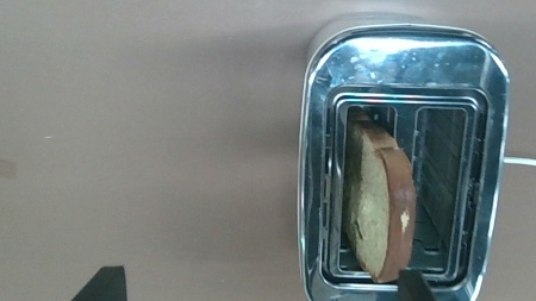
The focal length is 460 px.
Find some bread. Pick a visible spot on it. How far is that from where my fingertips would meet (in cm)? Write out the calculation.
Where the fingertips would meet: pixel (266, 280), depth ≈ 16.4 cm
Bread: pixel (380, 193), depth ≈ 31.8 cm
Ahead = object depth − fingertip depth = 31.8 − 16.4 = 15.4 cm
Right of the fingertips ≈ 6.8 cm
Down from the fingertips ≈ -0.4 cm
Straight-line distance = √(ahead² + right² + down²) = √(15.4² + 6.8² + (-0.4)²) = 16.8 cm
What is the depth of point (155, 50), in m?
0.52
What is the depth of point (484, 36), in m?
0.51
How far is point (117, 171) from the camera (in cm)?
55.8
